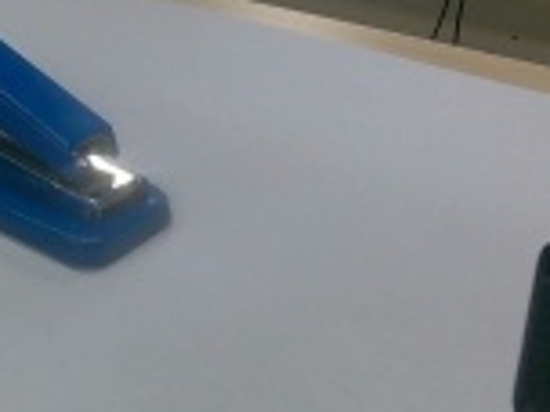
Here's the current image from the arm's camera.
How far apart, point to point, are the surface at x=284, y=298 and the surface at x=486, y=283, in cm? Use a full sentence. The distance separating the surface at x=284, y=298 and the surface at x=486, y=283 is roughly 6.8 centimetres.
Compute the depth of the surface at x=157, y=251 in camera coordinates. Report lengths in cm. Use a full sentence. From where the picture was taken, the surface at x=157, y=251 is about 27.1 centimetres away.
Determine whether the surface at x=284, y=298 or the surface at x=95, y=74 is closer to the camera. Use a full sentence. Between the surface at x=95, y=74 and the surface at x=284, y=298, the nearer to the camera turns out to be the surface at x=284, y=298.
